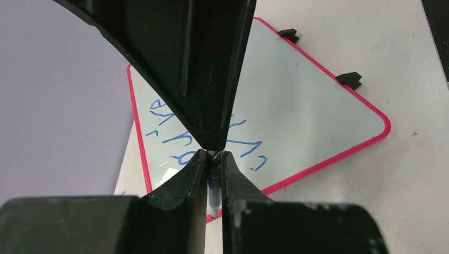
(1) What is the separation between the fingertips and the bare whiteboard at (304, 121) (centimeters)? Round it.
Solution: 16
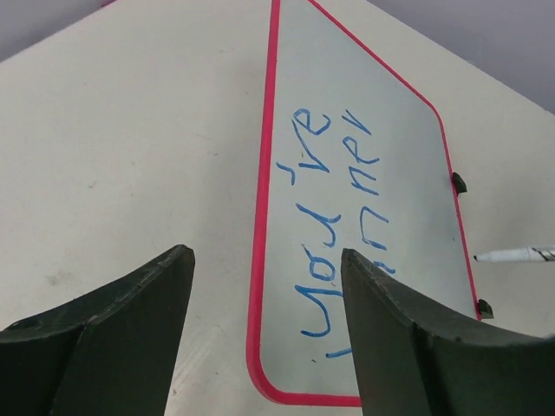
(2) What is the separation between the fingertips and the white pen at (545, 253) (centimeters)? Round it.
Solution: 18
